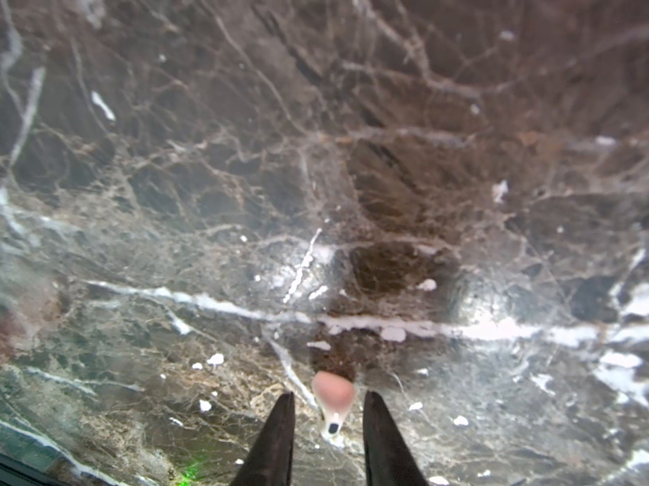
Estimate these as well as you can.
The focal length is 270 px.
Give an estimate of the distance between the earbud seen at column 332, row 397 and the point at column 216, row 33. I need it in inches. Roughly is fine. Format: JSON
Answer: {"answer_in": 4}
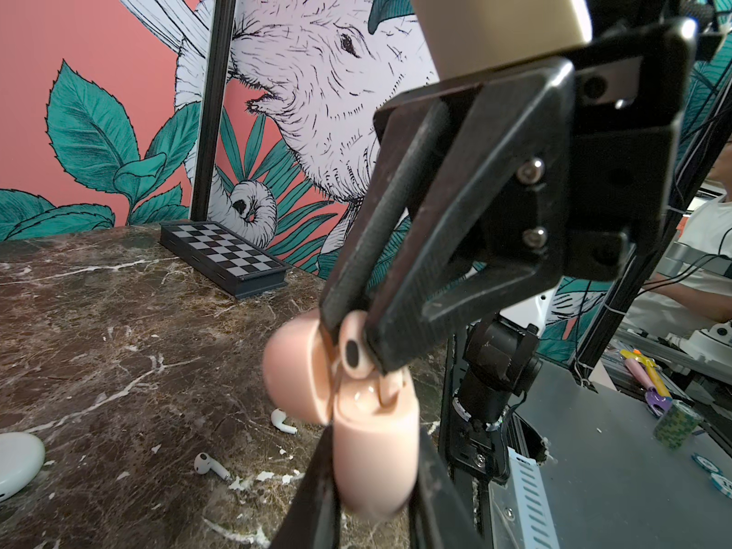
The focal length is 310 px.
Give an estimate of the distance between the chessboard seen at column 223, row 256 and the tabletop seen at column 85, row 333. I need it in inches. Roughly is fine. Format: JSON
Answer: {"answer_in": 9}
